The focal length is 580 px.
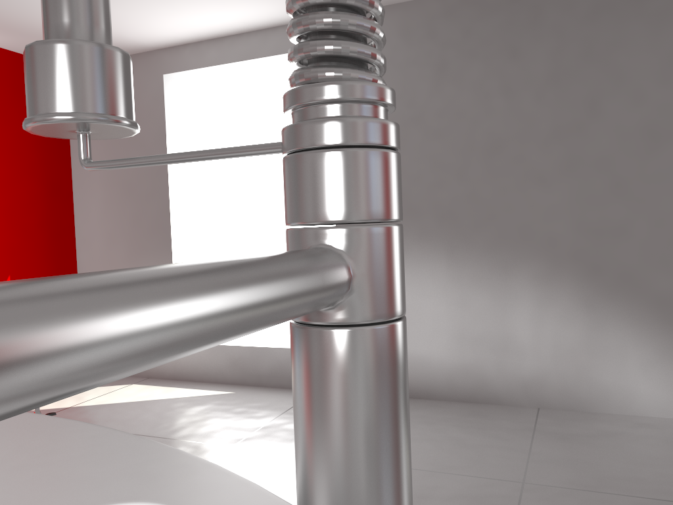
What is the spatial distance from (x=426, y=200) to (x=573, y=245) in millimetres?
935

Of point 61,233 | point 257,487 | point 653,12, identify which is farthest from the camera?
point 61,233

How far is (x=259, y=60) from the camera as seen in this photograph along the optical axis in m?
4.26

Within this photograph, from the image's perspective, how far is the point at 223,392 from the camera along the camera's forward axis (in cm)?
423

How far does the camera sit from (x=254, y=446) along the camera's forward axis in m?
3.14

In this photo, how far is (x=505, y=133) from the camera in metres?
3.58

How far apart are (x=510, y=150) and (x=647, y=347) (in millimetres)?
1385

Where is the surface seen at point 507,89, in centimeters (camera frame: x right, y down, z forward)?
(104, -99, 356)

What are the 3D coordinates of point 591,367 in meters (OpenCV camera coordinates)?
(1.52, 0.68, 3.46)

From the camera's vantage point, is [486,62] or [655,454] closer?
[655,454]

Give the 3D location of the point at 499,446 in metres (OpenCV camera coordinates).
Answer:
(0.84, 1.00, 3.00)

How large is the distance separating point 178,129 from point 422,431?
119 inches

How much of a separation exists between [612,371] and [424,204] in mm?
1500

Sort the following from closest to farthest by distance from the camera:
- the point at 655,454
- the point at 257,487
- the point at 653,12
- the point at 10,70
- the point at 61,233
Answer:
the point at 257,487
the point at 655,454
the point at 653,12
the point at 10,70
the point at 61,233

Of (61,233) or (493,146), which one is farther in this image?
(61,233)

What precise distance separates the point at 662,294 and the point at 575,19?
65.5 inches

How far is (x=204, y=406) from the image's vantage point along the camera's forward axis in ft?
12.8

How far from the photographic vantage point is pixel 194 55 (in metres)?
4.41

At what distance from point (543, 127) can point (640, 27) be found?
73cm

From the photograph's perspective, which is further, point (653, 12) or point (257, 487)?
point (653, 12)

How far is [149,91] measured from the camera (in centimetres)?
459

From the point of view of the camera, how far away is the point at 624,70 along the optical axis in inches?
130

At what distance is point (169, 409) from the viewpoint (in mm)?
3864
